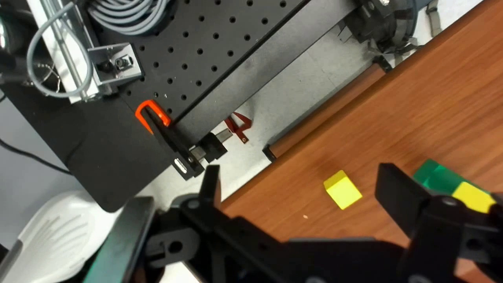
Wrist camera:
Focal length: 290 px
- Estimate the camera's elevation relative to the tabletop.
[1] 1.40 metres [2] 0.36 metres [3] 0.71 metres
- [2]
